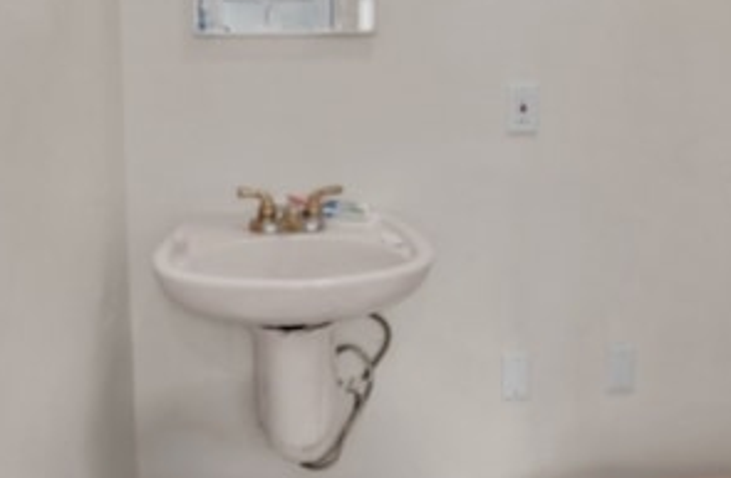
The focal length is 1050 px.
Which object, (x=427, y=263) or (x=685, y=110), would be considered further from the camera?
(x=685, y=110)

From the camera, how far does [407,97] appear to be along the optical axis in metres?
2.25

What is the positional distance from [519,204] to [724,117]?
1.71ft

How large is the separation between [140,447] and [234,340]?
1.01 feet

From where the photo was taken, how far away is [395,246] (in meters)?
2.05

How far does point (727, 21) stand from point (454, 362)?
3.25ft

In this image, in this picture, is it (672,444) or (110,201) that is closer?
(110,201)

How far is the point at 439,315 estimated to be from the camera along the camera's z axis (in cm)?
233

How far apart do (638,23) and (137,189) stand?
3.75 ft

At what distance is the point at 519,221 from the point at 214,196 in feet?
2.18

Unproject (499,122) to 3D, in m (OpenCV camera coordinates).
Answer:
(0.29, -0.26, 2.28)

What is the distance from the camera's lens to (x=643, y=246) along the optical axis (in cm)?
237

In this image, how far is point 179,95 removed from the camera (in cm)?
220

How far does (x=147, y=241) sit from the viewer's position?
225 cm

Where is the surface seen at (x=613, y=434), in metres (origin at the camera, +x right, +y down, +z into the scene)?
(0.59, 0.46, 2.44)

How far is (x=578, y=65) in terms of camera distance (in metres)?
2.28

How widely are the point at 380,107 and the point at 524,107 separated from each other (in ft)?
1.04

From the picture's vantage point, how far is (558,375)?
2397mm

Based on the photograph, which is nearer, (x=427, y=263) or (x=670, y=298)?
(x=427, y=263)

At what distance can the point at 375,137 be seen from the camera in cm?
225

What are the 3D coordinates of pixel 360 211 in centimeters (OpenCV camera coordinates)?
(-1, -6, 221)
